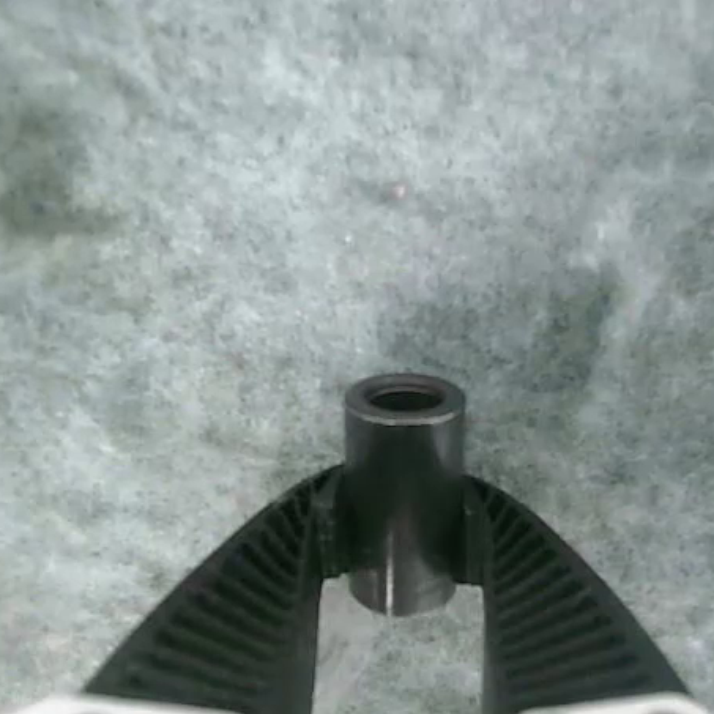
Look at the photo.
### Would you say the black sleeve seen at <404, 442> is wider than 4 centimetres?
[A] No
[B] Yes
A

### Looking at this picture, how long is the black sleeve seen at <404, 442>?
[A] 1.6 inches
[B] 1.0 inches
A

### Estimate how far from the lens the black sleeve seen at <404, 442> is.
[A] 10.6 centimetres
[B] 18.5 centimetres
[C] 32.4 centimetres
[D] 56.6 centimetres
A

